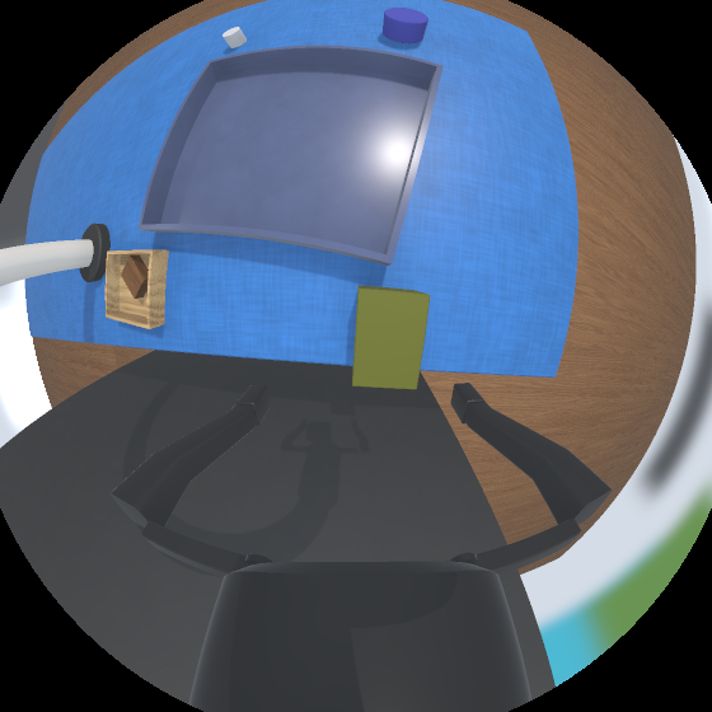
- What's the depth of the tray seen at (x=296, y=149) in this frame (cm)? Roughly is fine.
- roughly 16 centimetres
- closest to cam between the box seen at (x=389, y=337) and point (x=85, y=317)?
- the box seen at (x=389, y=337)
- Is it the case that point (x=354, y=552) lies farther from the camera than the block seen at (x=135, y=276)?
- yes
- Is the distance from the camera to point (x=247, y=518) greater than the distance to point (x=420, y=285)?
- yes
- how much further back is point (x=233, y=465) compared to point (x=416, y=109)
(Unit: cm) Roughly is fine.
- roughly 26 centimetres
- What depth does the camera see point (x=198, y=279) at (cm)? Roughly is fine.
- roughly 21 centimetres
- Point (x=354, y=552) and the block seen at (x=135, y=276): distance (cm)? Roughly is fine.
- roughly 46 centimetres
